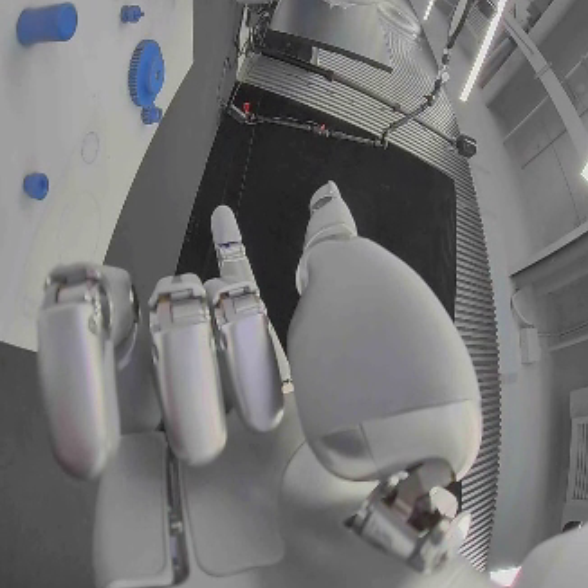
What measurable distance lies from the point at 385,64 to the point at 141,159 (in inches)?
25.34

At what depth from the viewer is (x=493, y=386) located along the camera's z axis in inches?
40.97

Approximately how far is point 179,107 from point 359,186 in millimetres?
785

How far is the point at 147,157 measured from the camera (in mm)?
274

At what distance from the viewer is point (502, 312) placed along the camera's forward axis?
4.233 feet

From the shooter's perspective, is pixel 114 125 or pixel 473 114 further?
pixel 473 114

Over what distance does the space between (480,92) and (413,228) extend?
2.190m

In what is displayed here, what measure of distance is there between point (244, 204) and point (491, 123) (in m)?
2.532

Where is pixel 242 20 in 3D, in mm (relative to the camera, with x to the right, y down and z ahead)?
(-168, -663, 538)

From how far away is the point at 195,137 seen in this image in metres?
0.473

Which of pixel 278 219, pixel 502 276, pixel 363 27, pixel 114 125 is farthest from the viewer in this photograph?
pixel 502 276

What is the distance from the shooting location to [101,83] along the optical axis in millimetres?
137

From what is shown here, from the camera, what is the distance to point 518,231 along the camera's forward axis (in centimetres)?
147.8

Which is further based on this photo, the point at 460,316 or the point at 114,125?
the point at 460,316

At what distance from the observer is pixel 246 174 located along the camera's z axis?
85.8 cm

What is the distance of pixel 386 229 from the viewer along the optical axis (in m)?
0.951

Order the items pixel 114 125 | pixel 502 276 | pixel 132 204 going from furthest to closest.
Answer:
pixel 502 276 > pixel 132 204 > pixel 114 125

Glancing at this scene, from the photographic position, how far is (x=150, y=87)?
0.633 ft

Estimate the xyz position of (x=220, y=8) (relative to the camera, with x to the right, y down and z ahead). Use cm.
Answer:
(-16.2, -47.2, 34.8)

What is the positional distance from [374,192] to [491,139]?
71.14 inches

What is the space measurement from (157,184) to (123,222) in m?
0.105

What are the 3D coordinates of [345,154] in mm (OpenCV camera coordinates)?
(222, -478, 953)

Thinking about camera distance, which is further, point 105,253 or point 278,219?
point 278,219
